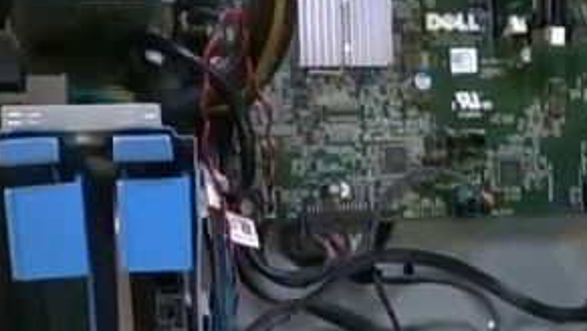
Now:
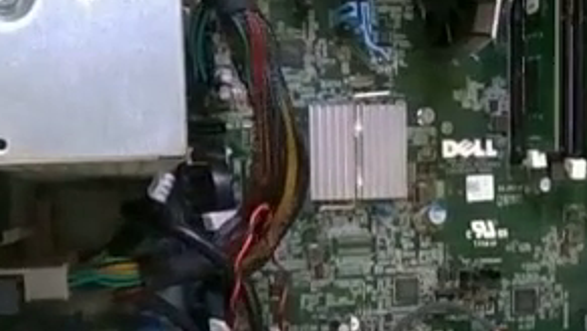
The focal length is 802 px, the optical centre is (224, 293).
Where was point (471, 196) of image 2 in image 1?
[455, 68]
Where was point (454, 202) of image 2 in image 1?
[439, 73]
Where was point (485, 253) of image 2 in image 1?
[470, 124]
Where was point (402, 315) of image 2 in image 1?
[391, 182]
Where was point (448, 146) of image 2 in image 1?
[432, 19]
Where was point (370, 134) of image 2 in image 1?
[356, 3]
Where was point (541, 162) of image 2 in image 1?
[521, 27]
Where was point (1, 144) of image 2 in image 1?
out of view
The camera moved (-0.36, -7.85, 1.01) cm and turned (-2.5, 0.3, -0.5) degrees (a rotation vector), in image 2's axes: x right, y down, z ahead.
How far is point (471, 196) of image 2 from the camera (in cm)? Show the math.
Match in image 1: (455, 68)
Lens distortion: small
With the camera's turn undone = (455, 68) rotated by (2.5, -0.3, 0.5) degrees = (456, 32)
Shift in y = 32 − 196 = -164 px
Pixels from centre = 32 − 293 = -261 px
Depth = (focal length × move down − pixels from centre × move ahead) / shift = (802 × (-7.85) − (-261) × 1.01) / (-164) = (-6295.7 − (-263.61)) / (-164) = -6032.09 / (-164) = 36.8 cm
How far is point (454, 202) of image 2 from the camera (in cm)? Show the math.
Match in image 1: (439, 73)
Lens distortion: small
With the camera's turn undone = (439, 73) rotated by (2.5, -0.3, 0.5) degrees = (439, 37)
Shift in y = 37 − 202 = -165 px
Pixels from centre = 37 − 293 = -256 px
Depth = (focal length × move down − pixels from centre × move ahead) / shift = (802 × (-7.85) − (-256) × 1.01) / (-165) = (-6295.7 − (-258.56)) / (-165) = -6037.14 / (-165) = 36.6 cm
